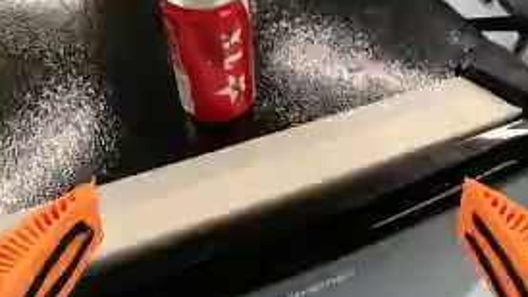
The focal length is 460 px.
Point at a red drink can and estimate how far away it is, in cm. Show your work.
Location: (207, 47)
Edges: (168, 49), (252, 35)
Size in the image = sqrt((252 - 168)**2 + (49 - 35)**2) = 85 px
True size ~ 5.5 cm
Depth = focal length * true size / size in the image = 460 * 5.5 / 85 = 29.8 cm
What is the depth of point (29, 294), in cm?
13.3
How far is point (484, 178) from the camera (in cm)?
32.8
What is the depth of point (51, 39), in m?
0.404
